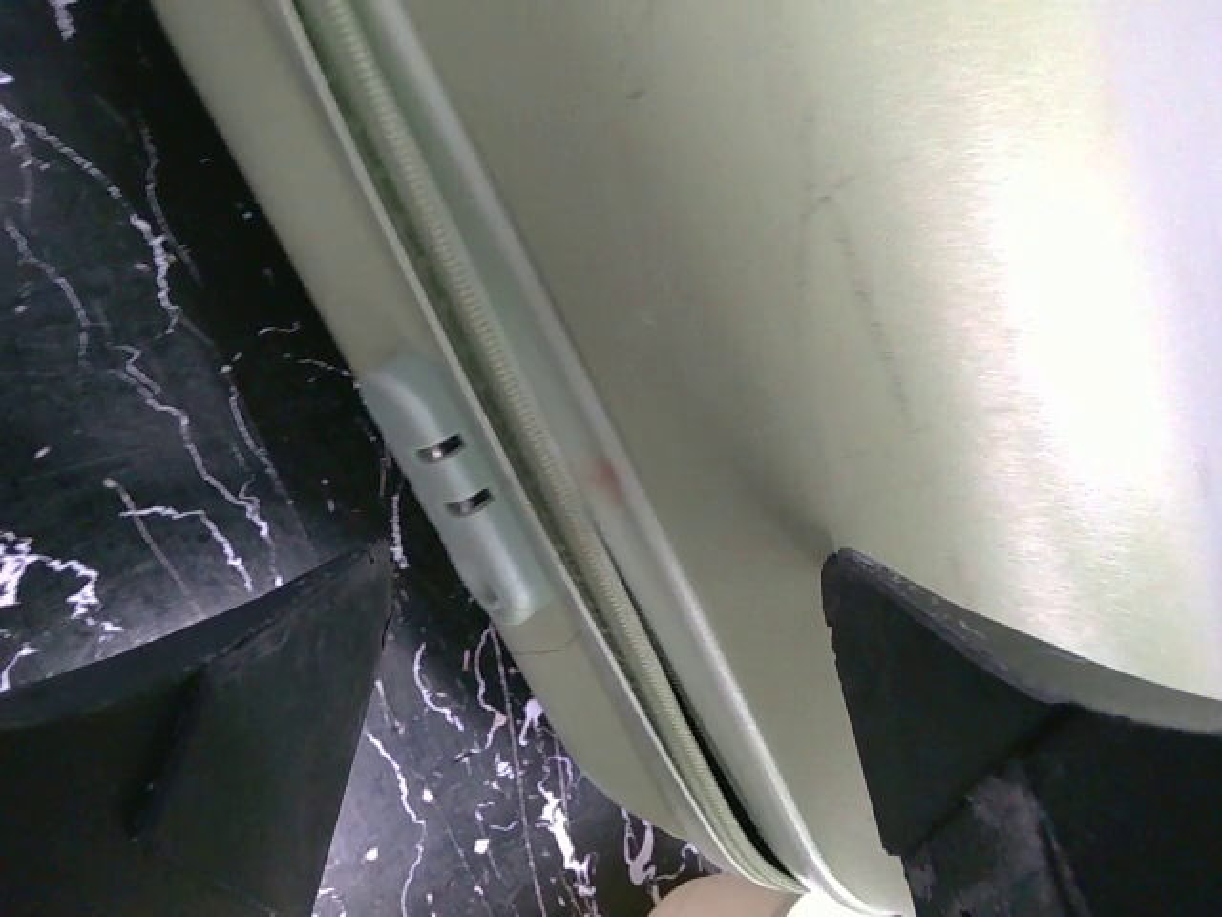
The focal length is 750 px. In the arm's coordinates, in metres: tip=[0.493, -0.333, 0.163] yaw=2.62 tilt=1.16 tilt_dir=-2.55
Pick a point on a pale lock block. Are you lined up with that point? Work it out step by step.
Pale lock block: pixel (459, 507)
Going straight down, the gripper lands at: (303, 549)
Gap right in the image ≈ 0.006 m
Gap up in the image ≈ 0.012 m
Image right, in the arm's axes = (cos(yaw), sin(yaw)) = (cos(2.62), sin(2.62)) = (-0.867, 0.498)
Image up, in the arm's axes = (-sin(yaw), cos(yaw)) = (-0.498, -0.867)
Move = gap right · image right + gap up · image up = 0.006 · (-0.867, 0.498) + 0.012 · (-0.498, -0.867) = (-0.011, -0.007) m
New position = tip + move = (0.493, -0.333) + (-0.011, -0.007) = (0.482, -0.340) m
Distance to move = √((-0.011)² + (-0.007)²) = 0.013 m
Lined up (within 0.02 m)? 0.013 < 0.02, so yes
